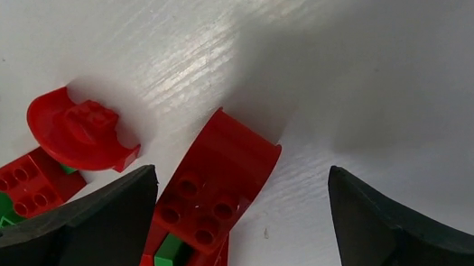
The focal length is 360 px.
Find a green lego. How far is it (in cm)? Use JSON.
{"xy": [171, 257], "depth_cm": 16.9}
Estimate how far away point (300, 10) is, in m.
0.143
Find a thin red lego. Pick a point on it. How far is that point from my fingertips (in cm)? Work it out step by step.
Where the fingertips would meet: pixel (241, 176), depth ≈ 14.9 cm
Thin red lego: pixel (78, 133), depth ≈ 16.2 cm
Forward = object depth - fingertip depth = 16.2 - 14.9 = 1.3 cm
Right of the fingertips ≈ -7.6 cm
Down from the fingertips ≈ -1.8 cm
Total distance = √(forward² + right² + down²) = √(1.3² + (-7.6)² + (-1.8)²) = 7.9 cm
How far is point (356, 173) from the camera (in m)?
0.165
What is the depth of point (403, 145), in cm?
15.5
